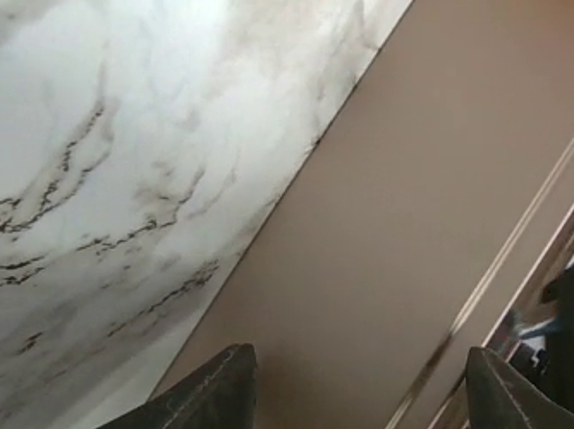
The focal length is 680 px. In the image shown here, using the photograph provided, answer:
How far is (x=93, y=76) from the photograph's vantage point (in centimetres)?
10.1

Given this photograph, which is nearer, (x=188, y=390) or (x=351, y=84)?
(x=188, y=390)

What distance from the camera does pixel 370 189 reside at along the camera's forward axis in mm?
158

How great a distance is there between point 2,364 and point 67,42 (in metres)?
0.055

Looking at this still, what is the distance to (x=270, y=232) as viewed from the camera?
0.165m

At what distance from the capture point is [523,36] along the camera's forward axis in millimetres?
154

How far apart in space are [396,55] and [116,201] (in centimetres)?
8.1

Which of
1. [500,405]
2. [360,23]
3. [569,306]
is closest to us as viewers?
[500,405]

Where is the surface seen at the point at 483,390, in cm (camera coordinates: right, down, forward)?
(3.5, 3.1, 11.5)

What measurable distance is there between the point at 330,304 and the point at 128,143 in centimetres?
6.3

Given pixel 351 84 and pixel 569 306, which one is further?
pixel 569 306

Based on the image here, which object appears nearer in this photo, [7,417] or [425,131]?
[7,417]

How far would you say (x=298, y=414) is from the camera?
0.151m

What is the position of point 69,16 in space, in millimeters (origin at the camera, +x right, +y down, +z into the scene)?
(-27, -25, 93)

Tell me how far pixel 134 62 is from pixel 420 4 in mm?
87

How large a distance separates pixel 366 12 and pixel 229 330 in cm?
8.0

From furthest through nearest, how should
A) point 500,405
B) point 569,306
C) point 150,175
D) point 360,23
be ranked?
point 569,306 → point 360,23 → point 150,175 → point 500,405

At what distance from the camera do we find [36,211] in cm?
10.6

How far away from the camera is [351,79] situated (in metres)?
0.164

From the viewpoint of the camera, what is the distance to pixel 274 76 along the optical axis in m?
0.137

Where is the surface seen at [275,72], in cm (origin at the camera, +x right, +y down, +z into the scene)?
(-0.2, -2.8, 13.7)

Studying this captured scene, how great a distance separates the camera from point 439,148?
15.5 centimetres

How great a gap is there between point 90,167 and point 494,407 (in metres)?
0.074
